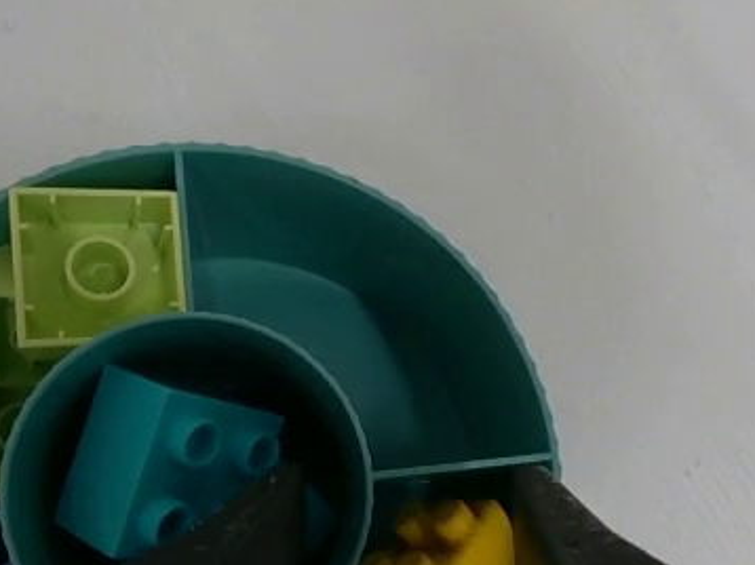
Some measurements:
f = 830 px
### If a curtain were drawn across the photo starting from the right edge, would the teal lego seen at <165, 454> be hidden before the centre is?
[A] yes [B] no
[B] no

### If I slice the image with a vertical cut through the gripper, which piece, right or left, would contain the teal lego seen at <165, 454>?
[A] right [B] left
[B] left

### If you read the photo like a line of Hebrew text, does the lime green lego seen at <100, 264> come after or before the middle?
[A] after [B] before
[A] after

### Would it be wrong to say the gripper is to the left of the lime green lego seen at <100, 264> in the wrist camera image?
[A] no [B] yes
[B] yes

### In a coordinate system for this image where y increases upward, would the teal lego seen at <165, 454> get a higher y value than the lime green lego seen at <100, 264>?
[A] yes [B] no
[B] no

